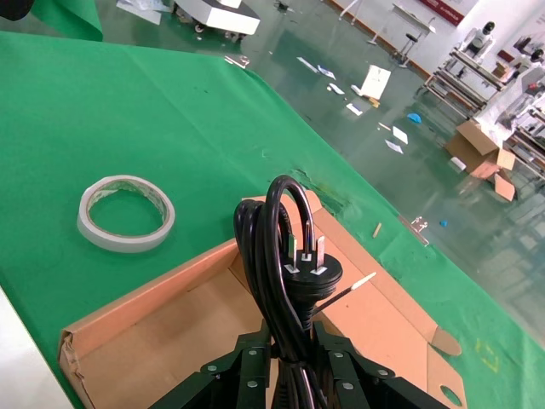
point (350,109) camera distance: 137 inches
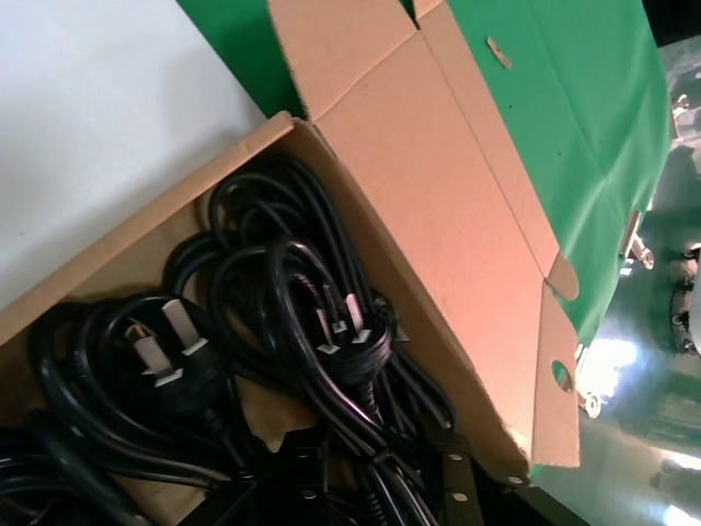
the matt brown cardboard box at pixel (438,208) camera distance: 10 inches
